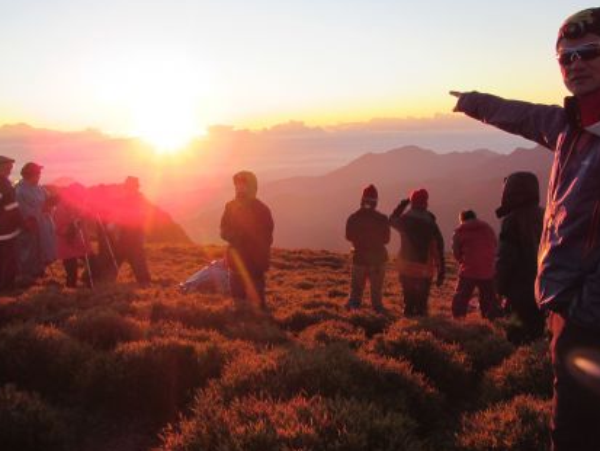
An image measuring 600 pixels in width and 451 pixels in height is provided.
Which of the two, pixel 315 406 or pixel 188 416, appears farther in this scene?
pixel 188 416

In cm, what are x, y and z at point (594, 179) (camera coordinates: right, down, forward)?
(143, -22, 265)

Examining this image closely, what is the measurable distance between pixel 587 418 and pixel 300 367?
9.82ft

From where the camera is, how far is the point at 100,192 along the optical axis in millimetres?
13622

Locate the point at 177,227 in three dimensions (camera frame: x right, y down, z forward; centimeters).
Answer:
(-1499, 29, 7130)

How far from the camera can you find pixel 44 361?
21.3 ft

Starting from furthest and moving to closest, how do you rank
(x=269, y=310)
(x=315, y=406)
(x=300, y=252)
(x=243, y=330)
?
1. (x=300, y=252)
2. (x=269, y=310)
3. (x=243, y=330)
4. (x=315, y=406)

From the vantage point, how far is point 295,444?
12.2ft

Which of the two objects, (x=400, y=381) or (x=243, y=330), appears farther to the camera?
(x=243, y=330)

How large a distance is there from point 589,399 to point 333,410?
1984 mm

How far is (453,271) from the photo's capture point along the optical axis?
33785 millimetres

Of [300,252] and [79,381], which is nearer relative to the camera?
[79,381]

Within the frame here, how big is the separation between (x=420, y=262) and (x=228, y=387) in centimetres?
632

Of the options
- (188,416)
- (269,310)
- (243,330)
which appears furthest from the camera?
(269,310)

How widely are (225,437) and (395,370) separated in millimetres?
2467

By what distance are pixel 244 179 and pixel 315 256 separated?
24.3 metres

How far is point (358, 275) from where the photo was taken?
12.0 metres

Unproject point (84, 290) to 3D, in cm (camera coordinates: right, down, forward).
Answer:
(-417, 127, 1138)

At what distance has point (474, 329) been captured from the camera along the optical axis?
8.24 m

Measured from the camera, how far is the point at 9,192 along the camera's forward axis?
12.2 m

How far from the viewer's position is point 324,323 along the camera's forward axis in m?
8.99

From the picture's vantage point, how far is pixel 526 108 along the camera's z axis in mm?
3541

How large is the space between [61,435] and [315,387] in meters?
2.11
